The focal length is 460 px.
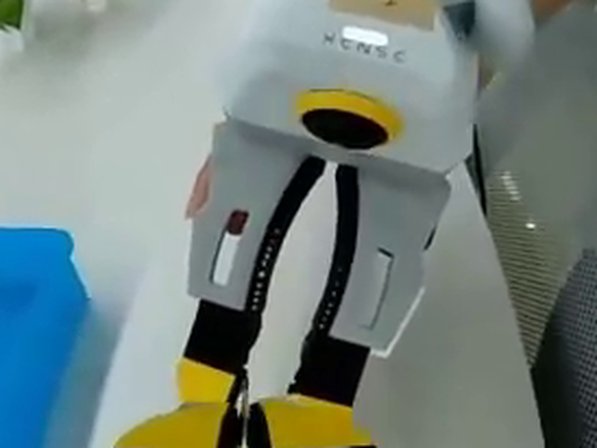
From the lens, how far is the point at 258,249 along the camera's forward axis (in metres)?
0.16

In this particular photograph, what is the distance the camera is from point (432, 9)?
3.91 inches

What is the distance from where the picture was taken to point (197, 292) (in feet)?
0.52

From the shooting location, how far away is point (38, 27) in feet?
2.24

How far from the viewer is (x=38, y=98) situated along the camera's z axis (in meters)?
0.47

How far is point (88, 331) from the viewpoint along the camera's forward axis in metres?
0.25

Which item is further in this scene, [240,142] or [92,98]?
[92,98]

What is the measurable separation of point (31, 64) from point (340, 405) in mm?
636

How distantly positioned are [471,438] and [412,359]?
0.188ft

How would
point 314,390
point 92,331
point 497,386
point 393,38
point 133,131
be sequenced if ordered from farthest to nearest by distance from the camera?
point 133,131 → point 92,331 → point 497,386 → point 314,390 → point 393,38

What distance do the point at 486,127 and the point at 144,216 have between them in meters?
0.30

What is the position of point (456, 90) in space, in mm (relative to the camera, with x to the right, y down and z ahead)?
(38, -30, 100)

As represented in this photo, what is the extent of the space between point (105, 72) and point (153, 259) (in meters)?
0.33

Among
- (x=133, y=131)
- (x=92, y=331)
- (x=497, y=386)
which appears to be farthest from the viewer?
(x=133, y=131)

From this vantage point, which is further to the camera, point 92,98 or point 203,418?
point 92,98

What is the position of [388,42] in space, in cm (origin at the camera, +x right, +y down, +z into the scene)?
(2.1, -4.0, 9.6)

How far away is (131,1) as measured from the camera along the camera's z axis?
0.74 meters

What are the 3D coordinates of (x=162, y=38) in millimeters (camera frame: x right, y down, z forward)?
(-186, -261, 584)

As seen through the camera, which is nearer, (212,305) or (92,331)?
(212,305)

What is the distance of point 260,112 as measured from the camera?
0.12 m

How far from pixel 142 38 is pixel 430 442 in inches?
24.05

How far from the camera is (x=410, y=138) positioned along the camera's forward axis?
0.12 metres

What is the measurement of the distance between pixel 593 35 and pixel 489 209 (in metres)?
0.17
